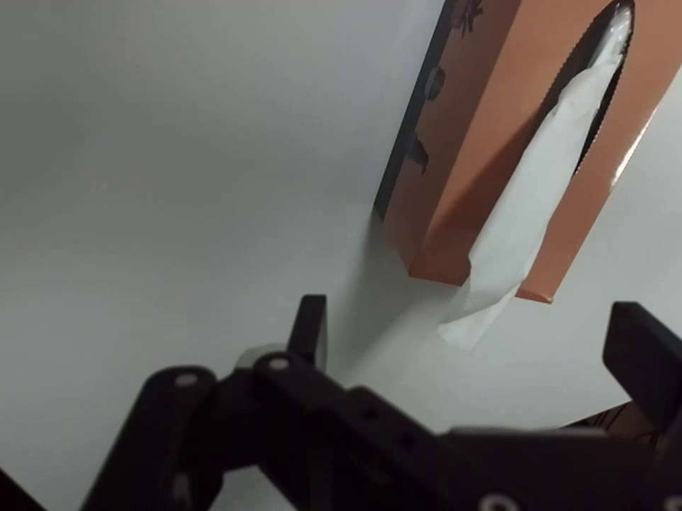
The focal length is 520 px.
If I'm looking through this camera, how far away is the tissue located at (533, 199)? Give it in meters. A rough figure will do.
0.26 m
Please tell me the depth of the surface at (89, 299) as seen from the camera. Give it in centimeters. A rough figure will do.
45 cm
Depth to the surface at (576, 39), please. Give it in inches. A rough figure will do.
11 in
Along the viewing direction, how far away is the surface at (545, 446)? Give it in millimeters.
91 mm
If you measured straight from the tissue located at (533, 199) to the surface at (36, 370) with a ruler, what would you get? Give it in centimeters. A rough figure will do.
45 cm
